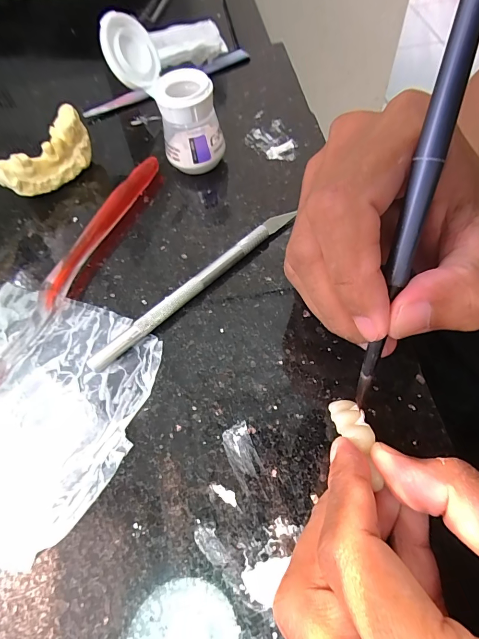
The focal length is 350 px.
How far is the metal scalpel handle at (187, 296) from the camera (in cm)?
18.4
